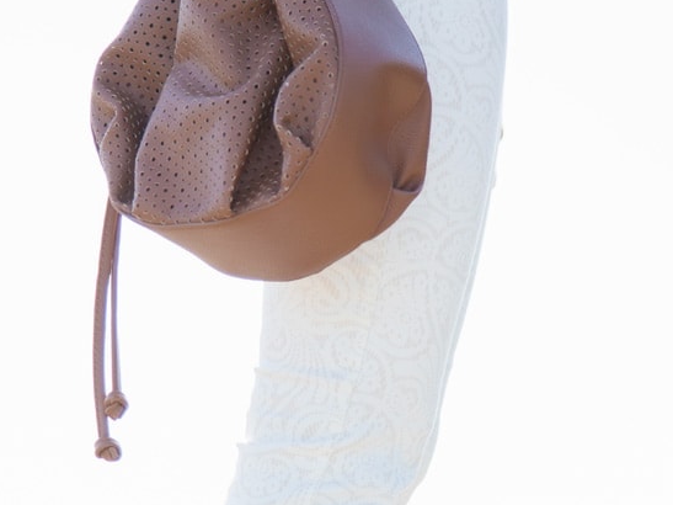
The distance between the lens and the white paisley jeans located at 362,334 is 1.24 metres.
